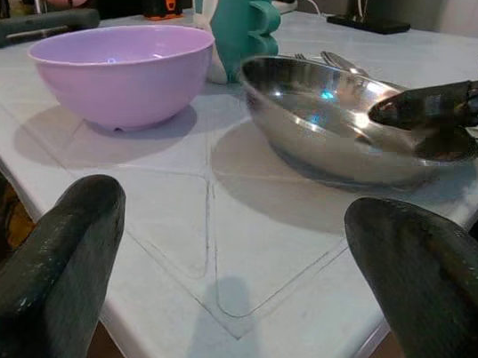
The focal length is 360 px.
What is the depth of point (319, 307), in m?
0.151
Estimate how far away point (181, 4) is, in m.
0.775
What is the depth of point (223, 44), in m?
0.359
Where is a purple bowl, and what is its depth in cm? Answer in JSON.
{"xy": [125, 77], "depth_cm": 24.1}
